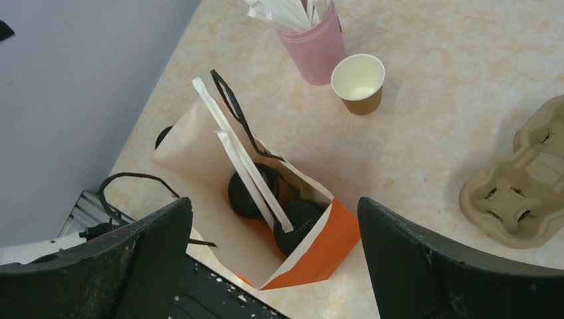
### Work out how far left or right the tan pulp cup carrier at pixel column 511, row 195 is from the claw.
[A] left 32.4 cm [B] right 32.4 cm
B

### What is the current distance between the fingertips and the unlidded paper cup at pixel column 359, row 73?
[A] 69.5 cm [B] 15.7 cm [C] 42.3 cm [D] 25.8 cm
C

### Q: how far are the fingertips from the orange bag at pixel column 198, row 159?
[A] 27.4 cm [B] 50.7 cm [C] 14.9 cm [D] 8.0 cm
A

### How far should I advance the hand so its fingertips are level with the tan pulp cup carrier at pixel column 511, row 195?
[A] 8.0 cm [B] 13.8 cm [C] 23.8 cm [D] 4.6 cm
B

